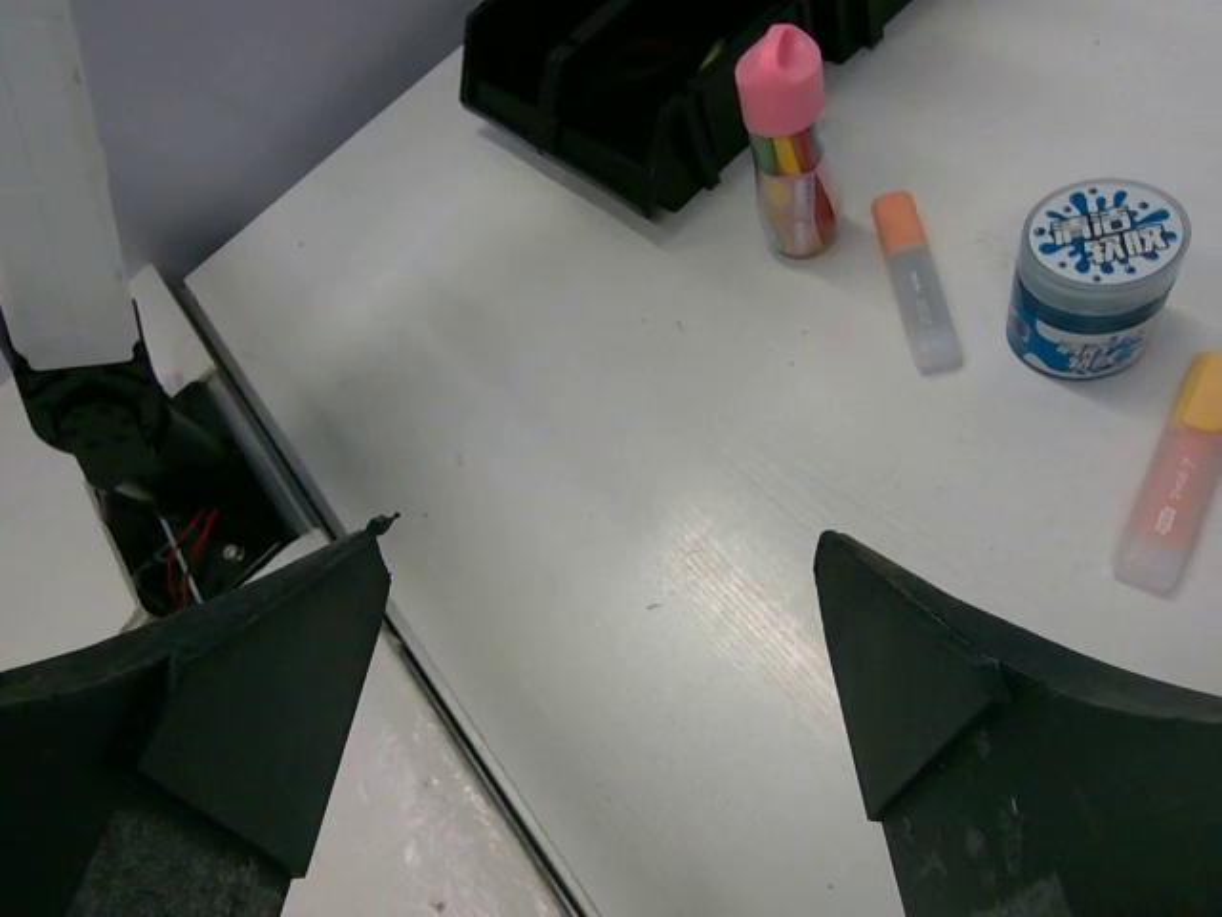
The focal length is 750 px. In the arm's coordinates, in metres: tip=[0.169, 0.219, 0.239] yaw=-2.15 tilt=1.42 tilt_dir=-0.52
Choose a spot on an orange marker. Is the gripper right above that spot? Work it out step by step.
Orange marker: at (1177, 488)
Spot straight below the gripper: (785, 741)
Offset right in the picture ≈ 0.178 m
Offset up in the picture ≈ 0.091 m
Picture right, in the arm's axes = (cos(yaw), sin(yaw)) = (cos(-2.15), sin(-2.15)) = (-0.547, -0.837)
Picture up, in the arm's axes = (-sin(yaw), cos(yaw)) = (0.837, -0.547)
Move = offset right × picture right + offset up × picture up = 0.178 × (-0.547, -0.837) + 0.091 × (0.837, -0.547) = (-0.021, -0.199) m
Goal = tip + move = (0.169, 0.219) + (-0.021, -0.199) = (0.148, 0.020) m
Length of the move = √((-0.021)² + (-0.199)²) = 0.200 m
Lined up (within 0.02 m)? 0.200 ≥ 0.02, so no
